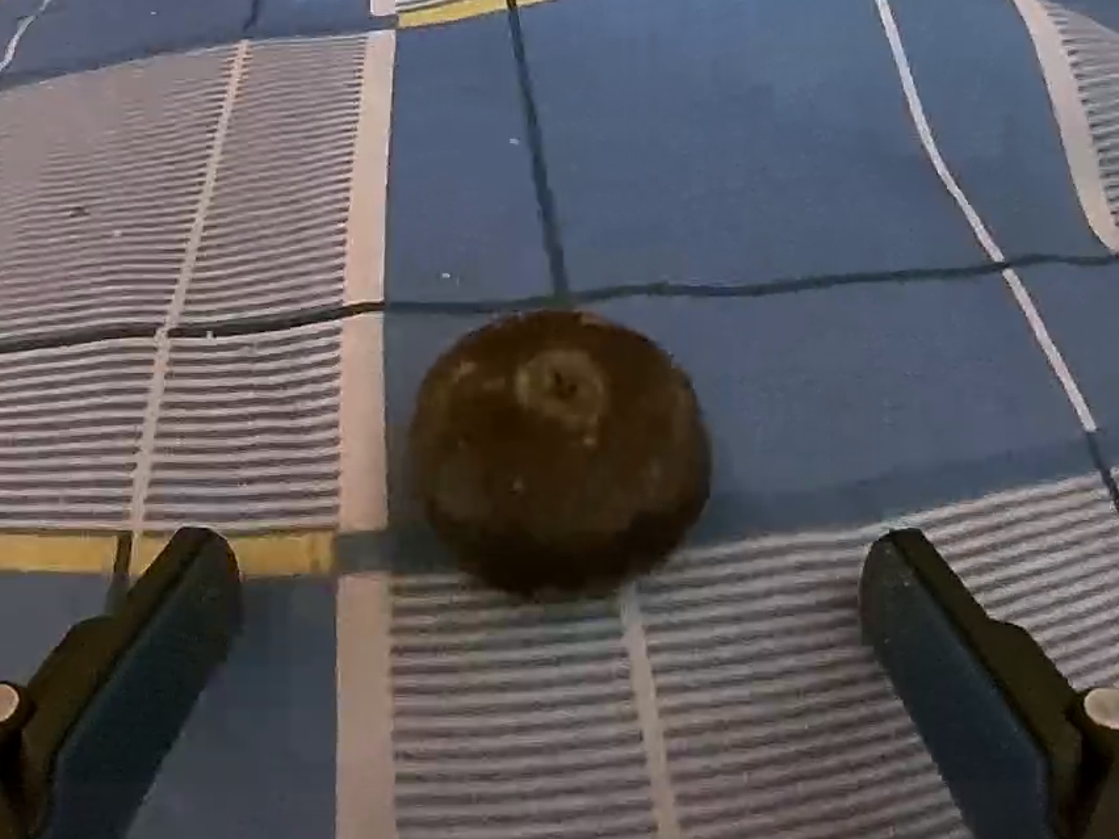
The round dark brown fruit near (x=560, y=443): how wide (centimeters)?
4.0 cm
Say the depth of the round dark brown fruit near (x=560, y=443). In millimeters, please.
102 mm
